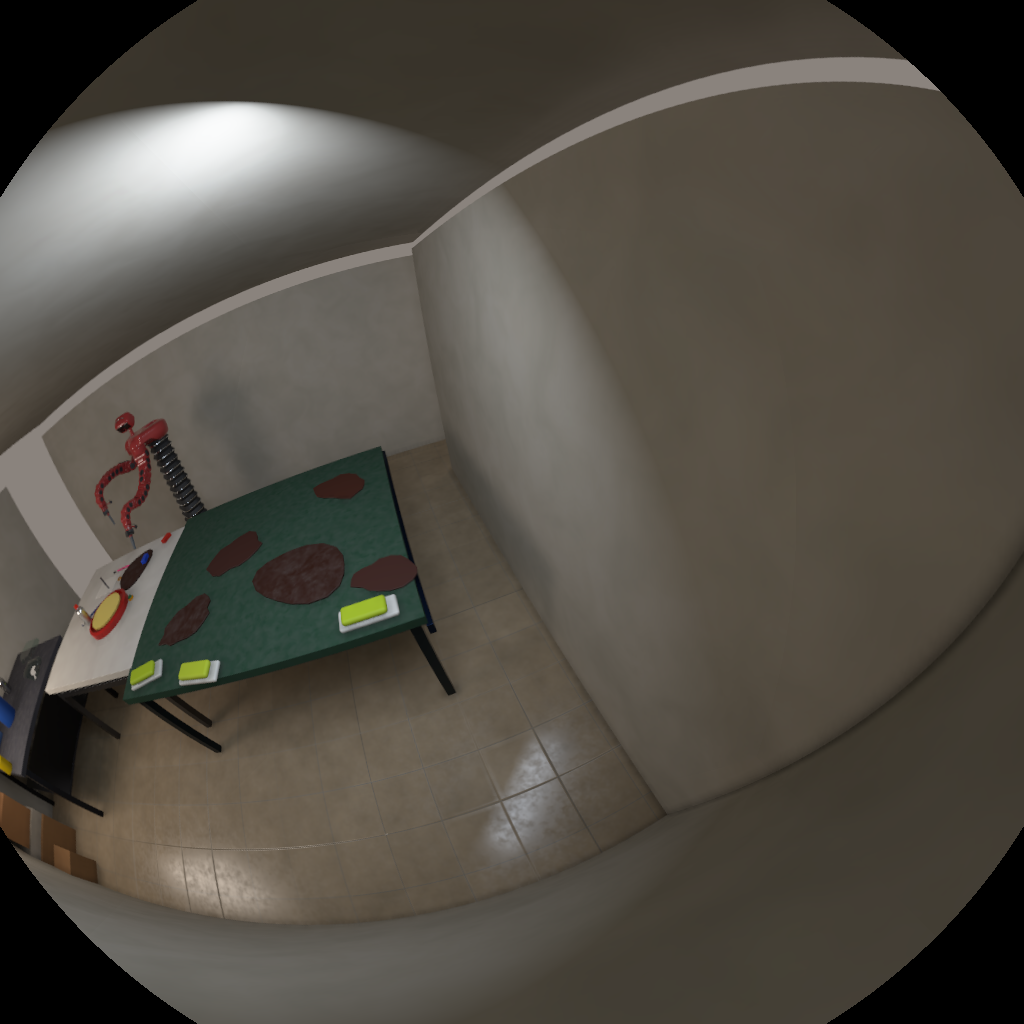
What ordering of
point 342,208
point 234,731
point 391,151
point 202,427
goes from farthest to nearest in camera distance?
point 202,427, point 234,731, point 342,208, point 391,151

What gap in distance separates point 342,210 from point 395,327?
2.26m

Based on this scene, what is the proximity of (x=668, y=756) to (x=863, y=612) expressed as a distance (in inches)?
40.90

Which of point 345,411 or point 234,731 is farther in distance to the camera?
point 345,411

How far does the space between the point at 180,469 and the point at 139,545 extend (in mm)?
2401

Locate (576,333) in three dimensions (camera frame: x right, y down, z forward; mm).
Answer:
(169, -468, 861)

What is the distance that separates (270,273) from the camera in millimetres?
2145

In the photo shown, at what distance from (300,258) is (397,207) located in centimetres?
128.8

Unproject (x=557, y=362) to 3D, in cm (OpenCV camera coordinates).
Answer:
(13.5, -44.5, 101.0)

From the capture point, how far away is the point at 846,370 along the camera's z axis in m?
0.29

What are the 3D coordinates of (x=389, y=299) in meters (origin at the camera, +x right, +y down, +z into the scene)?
(-1.254, -2.176, 3.123)

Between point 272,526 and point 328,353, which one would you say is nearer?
point 272,526

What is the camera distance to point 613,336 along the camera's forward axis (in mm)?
732

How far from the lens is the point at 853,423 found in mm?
311

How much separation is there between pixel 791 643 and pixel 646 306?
698 mm

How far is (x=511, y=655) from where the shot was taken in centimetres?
198.5

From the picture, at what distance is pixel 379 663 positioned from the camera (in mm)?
1983

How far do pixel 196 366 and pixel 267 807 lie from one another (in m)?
3.93

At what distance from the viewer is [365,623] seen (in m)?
1.28

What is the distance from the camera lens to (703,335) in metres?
0.51

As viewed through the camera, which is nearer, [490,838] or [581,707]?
[490,838]

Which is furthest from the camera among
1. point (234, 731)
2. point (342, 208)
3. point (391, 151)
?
point (234, 731)

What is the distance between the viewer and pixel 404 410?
12.734 ft
